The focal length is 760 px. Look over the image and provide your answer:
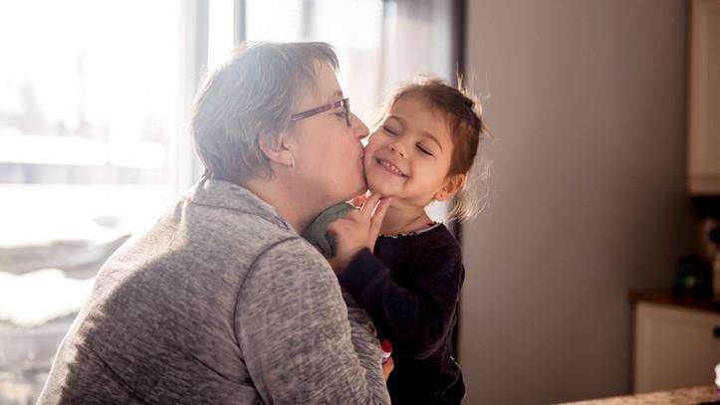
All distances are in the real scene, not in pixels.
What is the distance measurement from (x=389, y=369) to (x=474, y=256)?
2040 mm

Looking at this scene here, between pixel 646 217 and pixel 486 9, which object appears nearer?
pixel 486 9

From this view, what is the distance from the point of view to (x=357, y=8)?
3000 millimetres

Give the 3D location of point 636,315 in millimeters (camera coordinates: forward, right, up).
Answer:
(3889, 1414, -580)

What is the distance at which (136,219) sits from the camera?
2.53 meters

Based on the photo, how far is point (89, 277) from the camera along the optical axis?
2.41m

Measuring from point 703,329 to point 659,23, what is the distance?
5.29ft

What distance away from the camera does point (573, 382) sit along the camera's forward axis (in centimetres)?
382

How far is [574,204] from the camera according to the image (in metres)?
3.76

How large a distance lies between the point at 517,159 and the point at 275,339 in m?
2.67

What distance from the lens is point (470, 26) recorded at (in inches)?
132

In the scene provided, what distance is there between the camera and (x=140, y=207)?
2541 mm

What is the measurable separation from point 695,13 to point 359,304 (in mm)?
3241

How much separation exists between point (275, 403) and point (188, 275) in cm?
22

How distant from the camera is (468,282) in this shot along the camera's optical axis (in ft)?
11.2

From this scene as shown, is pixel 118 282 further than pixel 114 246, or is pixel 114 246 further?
pixel 114 246

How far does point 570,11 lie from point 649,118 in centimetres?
77

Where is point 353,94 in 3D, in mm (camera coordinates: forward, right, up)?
(2973, -27, 424)

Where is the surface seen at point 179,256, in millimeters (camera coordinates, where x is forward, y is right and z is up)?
(1098, -260, -78)

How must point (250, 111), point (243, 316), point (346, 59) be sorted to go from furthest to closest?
point (346, 59) → point (250, 111) → point (243, 316)

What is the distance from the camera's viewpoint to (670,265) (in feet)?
13.6

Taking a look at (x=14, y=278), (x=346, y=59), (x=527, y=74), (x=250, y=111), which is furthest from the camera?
(x=527, y=74)
